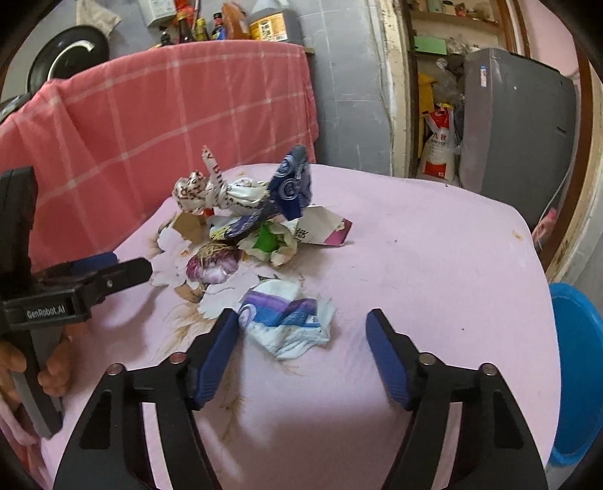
distance camera the surface at (175, 210)
255 mm
distance camera the surface at (160, 282)
169 mm
distance camera the surface at (463, 317)
107 mm
distance camera the surface at (343, 88)
528 mm
distance camera the surface at (300, 90)
477 mm
